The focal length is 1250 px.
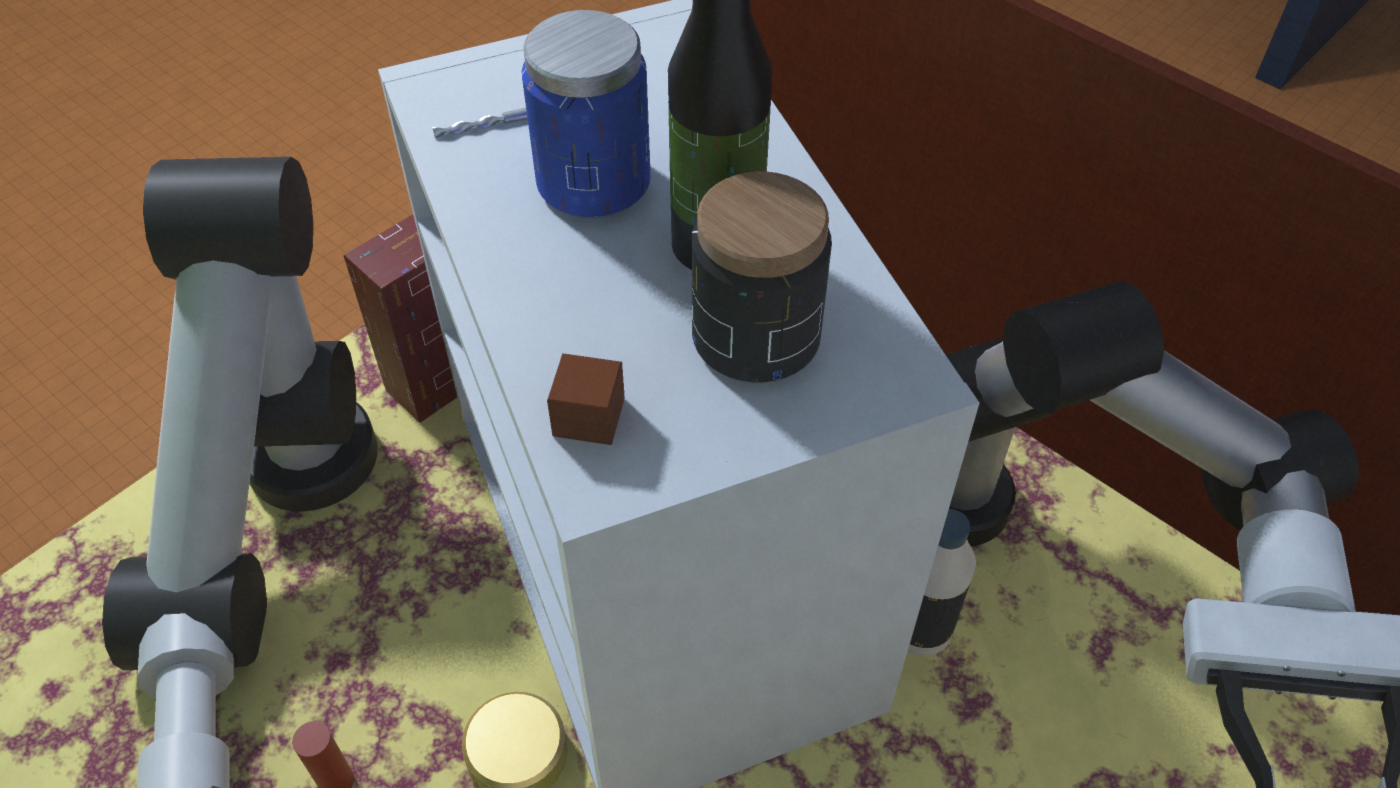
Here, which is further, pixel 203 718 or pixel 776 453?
pixel 203 718

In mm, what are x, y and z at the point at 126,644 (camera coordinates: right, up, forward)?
(-481, -210, 1051)

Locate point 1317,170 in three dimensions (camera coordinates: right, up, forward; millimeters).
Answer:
(582, 211, 1180)

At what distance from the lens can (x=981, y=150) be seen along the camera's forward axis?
1461mm

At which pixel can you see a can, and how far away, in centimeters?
(515,742), 103.1 centimeters

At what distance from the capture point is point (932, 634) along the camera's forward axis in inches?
42.76

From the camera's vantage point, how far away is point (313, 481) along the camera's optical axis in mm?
1191

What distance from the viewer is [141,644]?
104.7 centimetres

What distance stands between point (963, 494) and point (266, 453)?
665 mm

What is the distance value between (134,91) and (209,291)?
1.98 metres

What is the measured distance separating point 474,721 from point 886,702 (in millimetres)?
347

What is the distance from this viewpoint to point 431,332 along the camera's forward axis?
47.47 inches

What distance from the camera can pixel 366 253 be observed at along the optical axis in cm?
114.7

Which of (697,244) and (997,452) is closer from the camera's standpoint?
(697,244)

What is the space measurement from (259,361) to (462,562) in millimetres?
267

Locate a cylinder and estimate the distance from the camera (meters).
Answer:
(322, 756), 0.977 meters

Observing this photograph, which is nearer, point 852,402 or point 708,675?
point 852,402

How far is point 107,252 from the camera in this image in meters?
2.41

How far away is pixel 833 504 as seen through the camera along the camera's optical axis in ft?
2.52
